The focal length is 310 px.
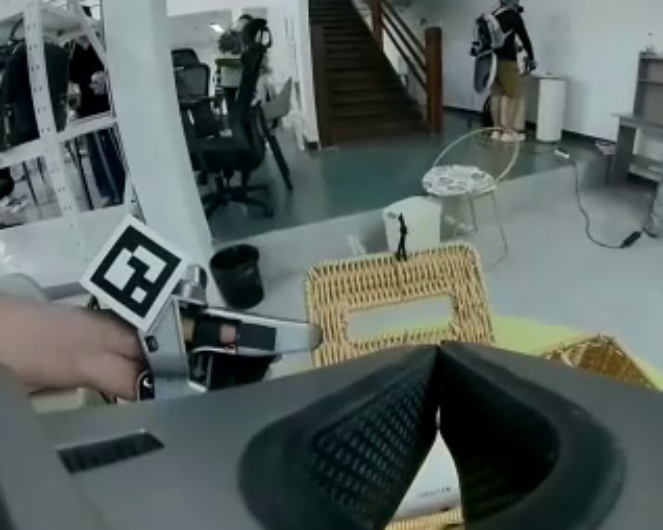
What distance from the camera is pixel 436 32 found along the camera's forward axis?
8.988ft

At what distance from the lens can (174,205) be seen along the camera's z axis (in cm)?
147.8

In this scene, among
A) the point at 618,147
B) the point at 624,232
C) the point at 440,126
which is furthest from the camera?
the point at 440,126

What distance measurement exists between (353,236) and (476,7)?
13.524ft

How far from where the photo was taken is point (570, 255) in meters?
1.523

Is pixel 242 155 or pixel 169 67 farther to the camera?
pixel 242 155

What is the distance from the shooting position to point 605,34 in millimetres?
1663

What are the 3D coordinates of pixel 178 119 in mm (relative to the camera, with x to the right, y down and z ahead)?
(-779, -646, 1455)

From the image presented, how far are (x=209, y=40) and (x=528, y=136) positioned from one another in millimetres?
6440

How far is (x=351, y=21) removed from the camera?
456.5cm

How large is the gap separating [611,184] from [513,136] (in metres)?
1.143

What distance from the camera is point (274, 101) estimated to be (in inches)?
83.46

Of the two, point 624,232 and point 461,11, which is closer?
point 624,232

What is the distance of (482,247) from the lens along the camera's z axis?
1.824m

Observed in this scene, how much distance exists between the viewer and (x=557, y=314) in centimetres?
124.6

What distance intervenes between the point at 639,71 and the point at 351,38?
4.282 metres

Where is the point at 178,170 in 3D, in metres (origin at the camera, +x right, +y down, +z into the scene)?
(-0.713, -0.393, 1.425)

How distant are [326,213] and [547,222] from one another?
1.545 meters

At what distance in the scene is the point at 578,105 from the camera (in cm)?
232.4

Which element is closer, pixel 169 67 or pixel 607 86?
pixel 169 67

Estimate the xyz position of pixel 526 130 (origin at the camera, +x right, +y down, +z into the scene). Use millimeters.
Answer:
(2295, -1588, 3032)

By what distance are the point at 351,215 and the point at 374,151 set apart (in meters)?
1.410

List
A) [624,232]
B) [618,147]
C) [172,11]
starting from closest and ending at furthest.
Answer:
1. [624,232]
2. [618,147]
3. [172,11]
